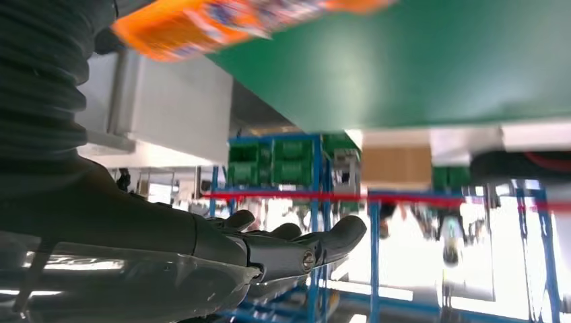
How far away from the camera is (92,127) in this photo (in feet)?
3.44

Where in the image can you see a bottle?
(223, 23)
